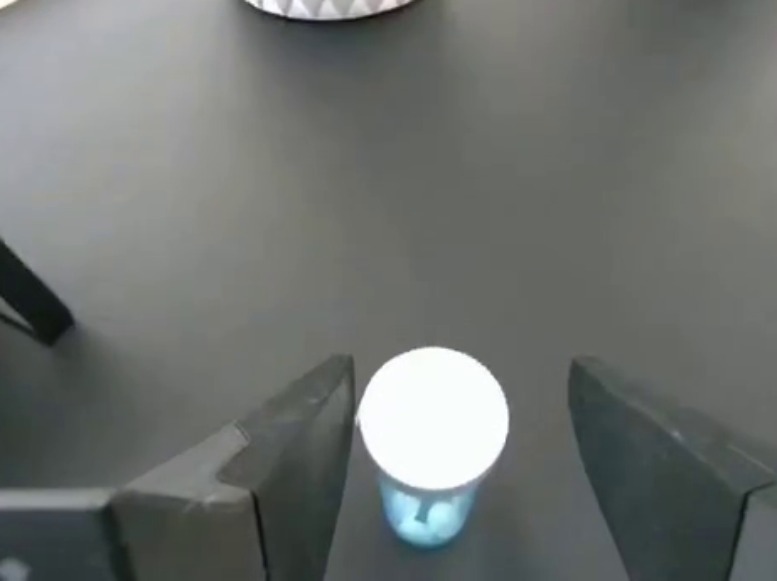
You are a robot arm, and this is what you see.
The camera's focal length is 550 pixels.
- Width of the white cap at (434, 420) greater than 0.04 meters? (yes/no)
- No
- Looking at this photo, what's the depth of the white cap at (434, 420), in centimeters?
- Roughly 10.2 centimeters.
